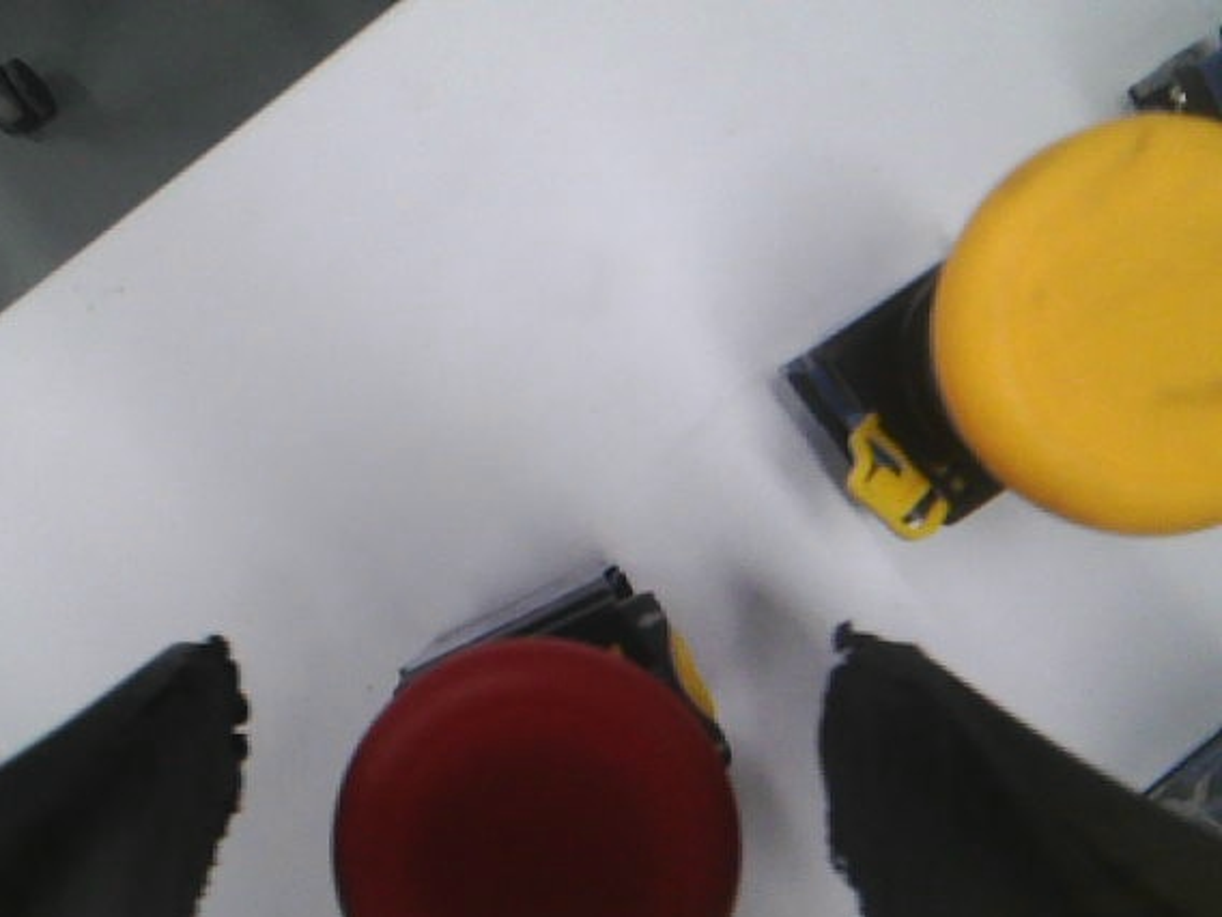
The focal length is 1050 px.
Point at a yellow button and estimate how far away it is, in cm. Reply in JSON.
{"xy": [1076, 321], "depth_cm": 9.5}
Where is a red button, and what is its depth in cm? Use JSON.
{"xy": [536, 834], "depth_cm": 9.6}
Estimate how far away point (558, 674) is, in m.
0.098
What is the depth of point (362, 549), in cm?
17.3
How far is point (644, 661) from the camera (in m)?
0.132
